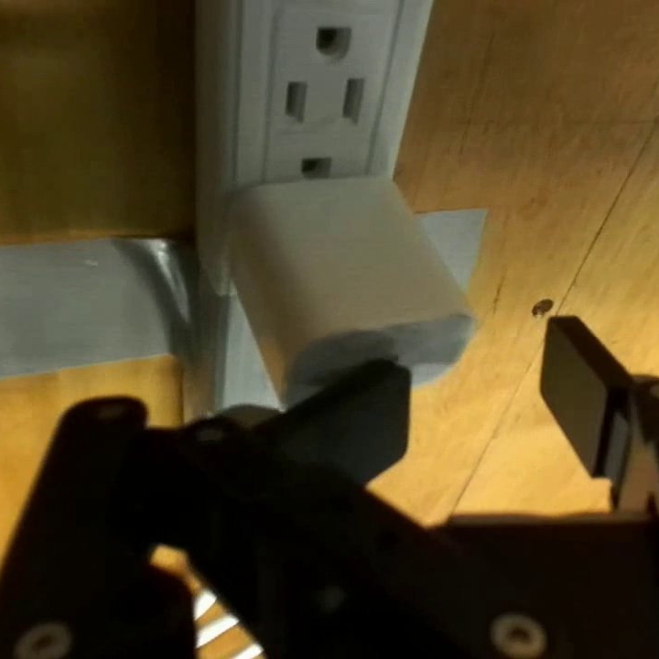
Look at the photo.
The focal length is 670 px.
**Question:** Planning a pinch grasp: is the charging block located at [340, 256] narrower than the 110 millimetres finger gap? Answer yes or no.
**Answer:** Yes.

